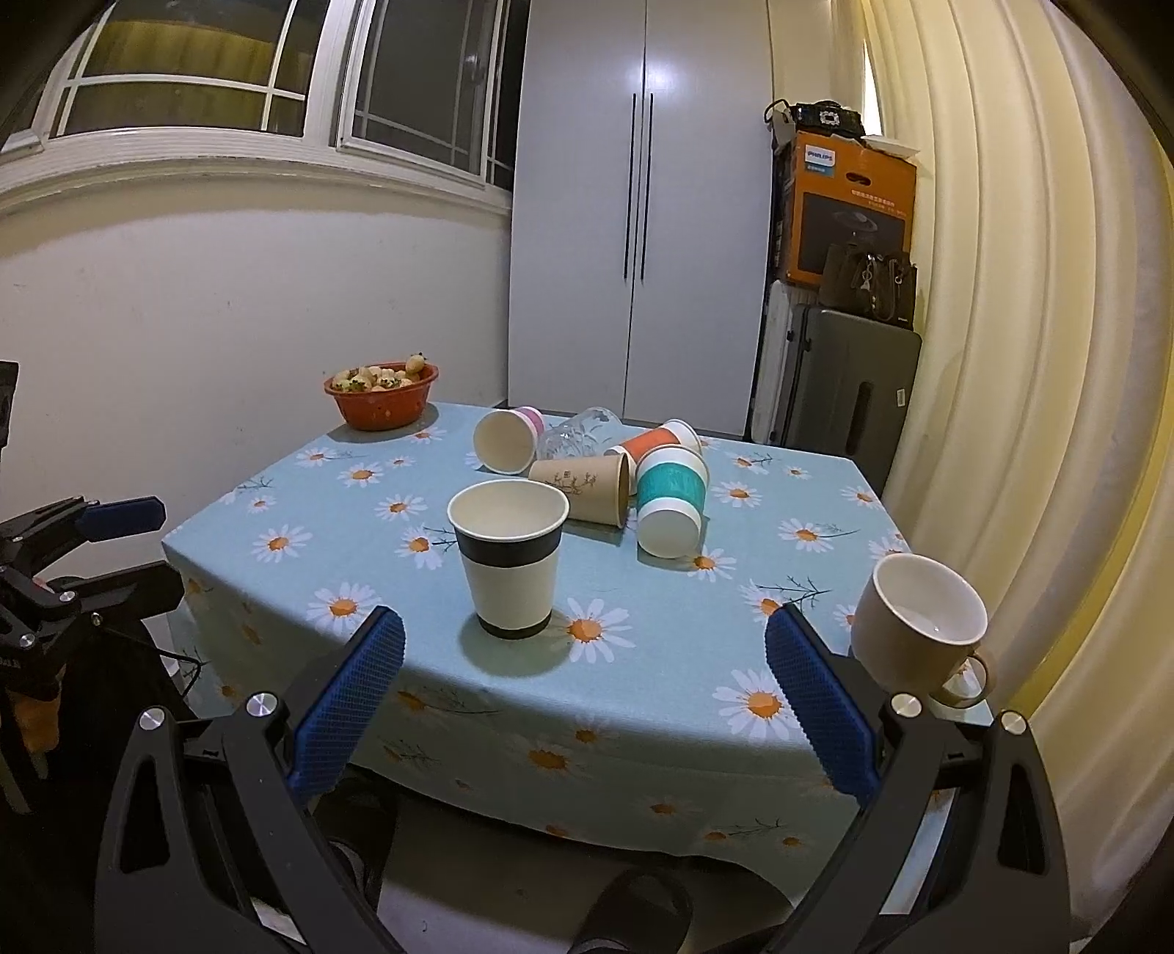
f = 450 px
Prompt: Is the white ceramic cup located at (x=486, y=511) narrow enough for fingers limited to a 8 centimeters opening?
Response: yes

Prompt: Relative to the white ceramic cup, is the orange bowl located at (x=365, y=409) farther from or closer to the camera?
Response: farther

